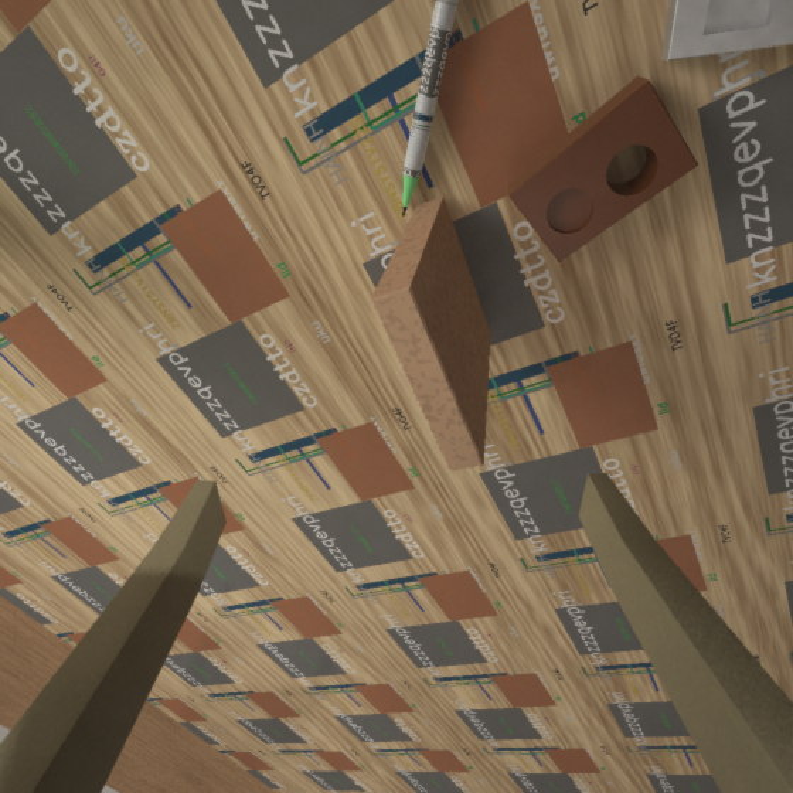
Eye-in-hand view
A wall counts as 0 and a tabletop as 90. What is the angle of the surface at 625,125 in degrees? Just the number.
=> 90
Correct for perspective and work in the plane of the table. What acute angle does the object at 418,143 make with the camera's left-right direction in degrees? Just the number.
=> 79
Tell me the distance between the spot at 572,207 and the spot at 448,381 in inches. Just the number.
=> 5
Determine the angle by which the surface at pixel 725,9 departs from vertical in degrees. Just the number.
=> 90
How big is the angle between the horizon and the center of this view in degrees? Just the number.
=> 53
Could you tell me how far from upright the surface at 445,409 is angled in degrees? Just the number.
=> 90
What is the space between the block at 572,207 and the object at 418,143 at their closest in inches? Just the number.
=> 2
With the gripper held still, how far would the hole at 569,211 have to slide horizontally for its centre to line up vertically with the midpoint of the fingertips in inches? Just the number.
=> 2
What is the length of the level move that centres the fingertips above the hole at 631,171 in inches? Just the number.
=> 3
